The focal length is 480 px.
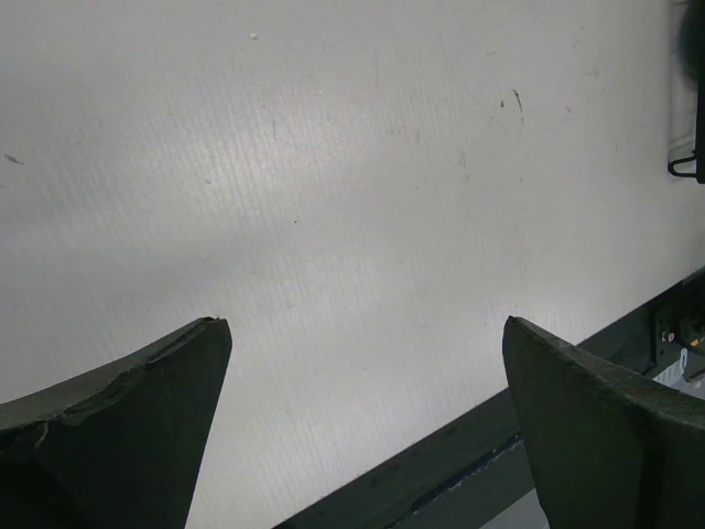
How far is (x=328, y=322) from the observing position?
0.33m

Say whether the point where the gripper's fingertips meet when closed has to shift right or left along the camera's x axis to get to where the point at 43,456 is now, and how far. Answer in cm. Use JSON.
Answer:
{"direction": "left", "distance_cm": 4.2}

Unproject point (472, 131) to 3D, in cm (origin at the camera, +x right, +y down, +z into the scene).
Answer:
(8.3, -9.7, 34.5)

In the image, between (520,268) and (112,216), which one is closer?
(112,216)

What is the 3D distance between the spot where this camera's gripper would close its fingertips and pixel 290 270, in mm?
163

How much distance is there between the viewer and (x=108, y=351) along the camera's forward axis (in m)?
0.27

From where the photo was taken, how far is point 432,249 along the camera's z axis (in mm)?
350

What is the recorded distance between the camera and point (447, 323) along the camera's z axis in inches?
14.56

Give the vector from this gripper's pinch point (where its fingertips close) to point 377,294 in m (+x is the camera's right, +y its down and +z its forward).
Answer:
(0.016, 0.012, 0.187)

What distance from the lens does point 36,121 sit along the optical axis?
237mm

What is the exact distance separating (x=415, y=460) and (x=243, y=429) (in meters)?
0.14

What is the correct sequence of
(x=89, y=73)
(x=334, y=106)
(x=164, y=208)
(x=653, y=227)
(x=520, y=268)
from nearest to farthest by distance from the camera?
(x=89, y=73) → (x=164, y=208) → (x=334, y=106) → (x=520, y=268) → (x=653, y=227)

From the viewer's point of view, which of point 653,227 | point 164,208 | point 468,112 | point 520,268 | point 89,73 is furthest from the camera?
point 653,227

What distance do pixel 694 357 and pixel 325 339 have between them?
0.46m

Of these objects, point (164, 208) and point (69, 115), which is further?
point (164, 208)

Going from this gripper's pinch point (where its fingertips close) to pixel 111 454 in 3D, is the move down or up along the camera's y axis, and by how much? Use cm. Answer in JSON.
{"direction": "down", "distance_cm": 2.9}

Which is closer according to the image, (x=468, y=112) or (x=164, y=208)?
(x=164, y=208)

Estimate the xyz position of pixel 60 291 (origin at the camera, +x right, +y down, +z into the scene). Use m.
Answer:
(-0.153, 0.014, 0.256)

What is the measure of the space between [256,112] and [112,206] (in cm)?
9.4

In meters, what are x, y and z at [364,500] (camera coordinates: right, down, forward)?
(0.007, 0.175, 0.370)

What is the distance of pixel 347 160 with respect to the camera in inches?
12.18

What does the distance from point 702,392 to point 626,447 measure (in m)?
0.62

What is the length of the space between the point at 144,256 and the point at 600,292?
37.9 centimetres

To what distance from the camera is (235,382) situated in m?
0.31

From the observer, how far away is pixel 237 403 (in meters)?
0.31

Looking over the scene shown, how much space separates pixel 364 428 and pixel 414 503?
0.302ft

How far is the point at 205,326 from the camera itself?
0.14 metres
